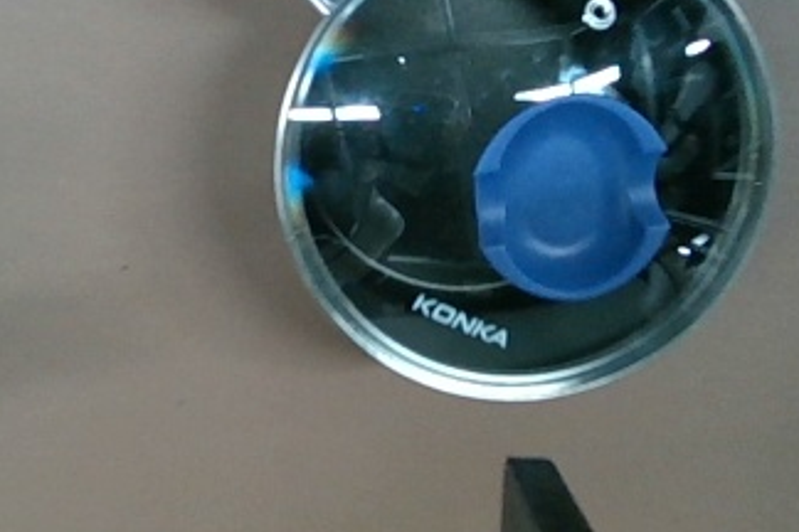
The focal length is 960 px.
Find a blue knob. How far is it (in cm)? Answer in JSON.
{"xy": [573, 225], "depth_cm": 28.5}
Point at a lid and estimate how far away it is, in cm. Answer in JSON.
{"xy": [528, 121], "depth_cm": 27.9}
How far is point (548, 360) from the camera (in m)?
0.330
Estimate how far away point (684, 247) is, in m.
0.324
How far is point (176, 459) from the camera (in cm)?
43.3
